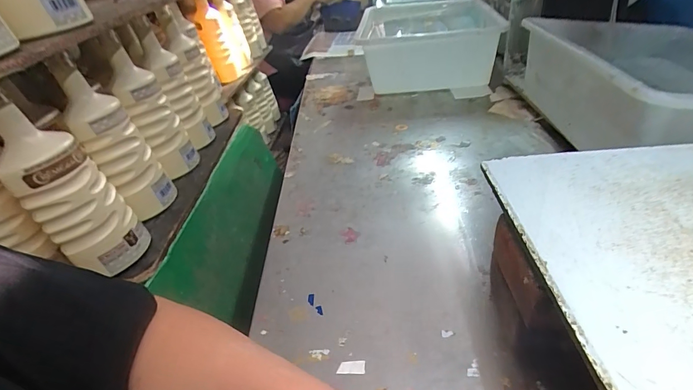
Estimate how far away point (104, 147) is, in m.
0.504
